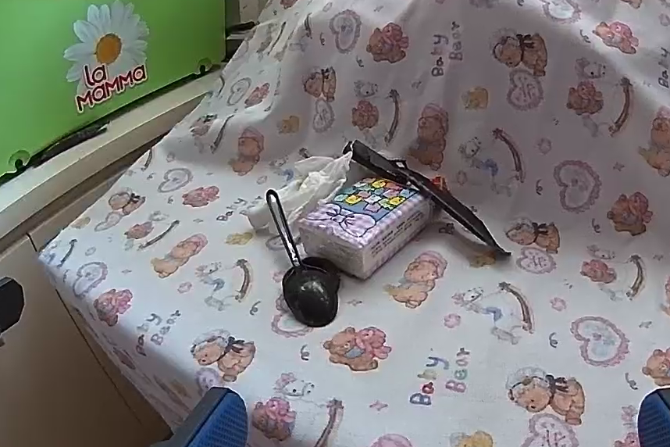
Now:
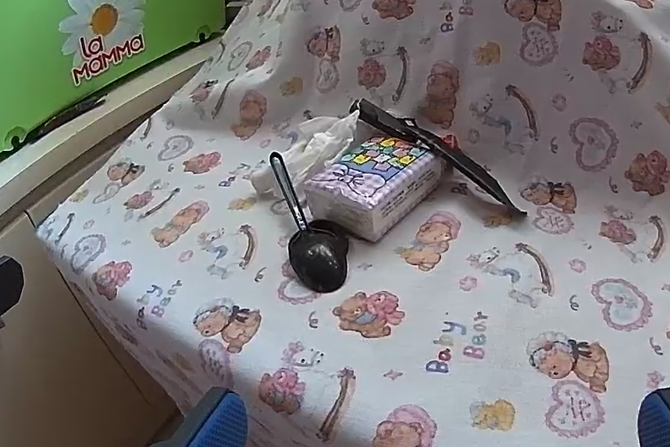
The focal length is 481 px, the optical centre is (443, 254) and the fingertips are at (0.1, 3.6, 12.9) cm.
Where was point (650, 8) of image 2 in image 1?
[634, 53]
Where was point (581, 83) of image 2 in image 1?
[565, 127]
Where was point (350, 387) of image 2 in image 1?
[338, 417]
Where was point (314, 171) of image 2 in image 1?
[308, 210]
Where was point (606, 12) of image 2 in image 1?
[590, 58]
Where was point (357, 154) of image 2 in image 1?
[349, 194]
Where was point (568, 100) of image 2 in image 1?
[553, 143]
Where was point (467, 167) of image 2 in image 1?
[454, 208]
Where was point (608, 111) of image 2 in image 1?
[591, 154]
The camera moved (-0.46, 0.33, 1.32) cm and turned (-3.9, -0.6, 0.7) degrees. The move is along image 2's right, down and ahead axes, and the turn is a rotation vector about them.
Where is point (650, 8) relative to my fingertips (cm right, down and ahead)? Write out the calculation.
In image 1: (634, 53)
Lens distortion: too large to triangulate
Depth by eye ≈ 25.4 cm
Right of the camera ≈ 13.1 cm
Down from the camera ≈ -15.4 cm
Offset = (right, down, depth) - fingertips = (13.1, -15.4, 25.4) - (0.1, 3.6, 12.9) = (13.0, -19.0, 12.5) cm
Between the fingers? no
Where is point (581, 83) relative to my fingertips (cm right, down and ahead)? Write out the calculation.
In image 1: (565, 127)
Lens distortion: too large to triangulate
Depth by eye ≈ 28.7 cm
Right of the camera ≈ 8.9 cm
Down from the camera ≈ -11.0 cm
Offset = (right, down, depth) - fingertips = (8.9, -11.0, 28.7) - (0.1, 3.6, 12.9) = (8.8, -14.6, 15.8) cm
Between the fingers? no
